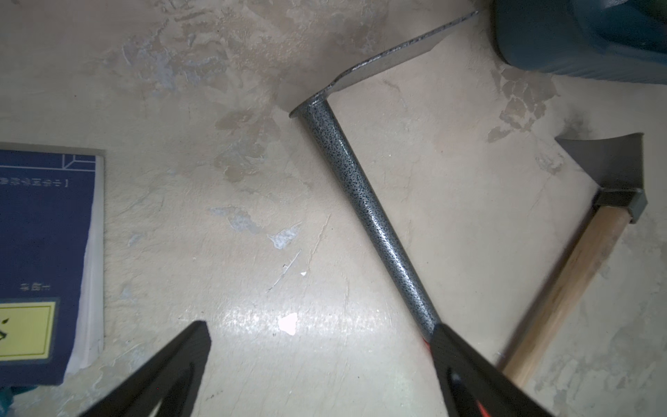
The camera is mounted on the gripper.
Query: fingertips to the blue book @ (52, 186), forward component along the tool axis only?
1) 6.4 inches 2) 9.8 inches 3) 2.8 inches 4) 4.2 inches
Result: 3) 2.8 inches
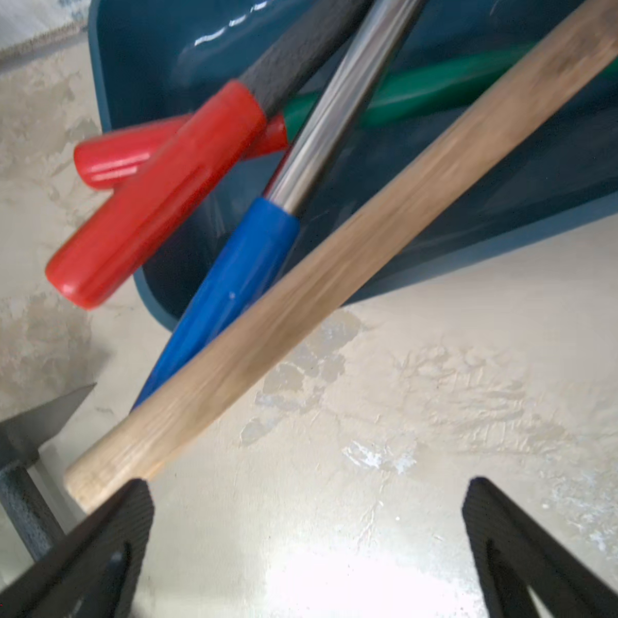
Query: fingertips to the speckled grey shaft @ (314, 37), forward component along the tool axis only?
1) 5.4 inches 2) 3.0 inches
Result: 1) 5.4 inches
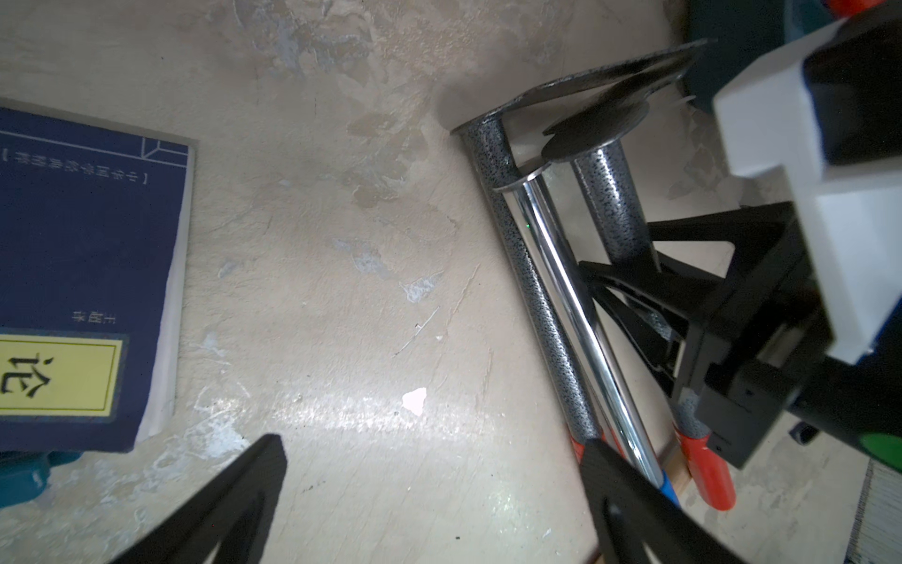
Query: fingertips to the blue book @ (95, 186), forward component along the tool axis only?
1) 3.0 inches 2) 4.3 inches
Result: 1) 3.0 inches
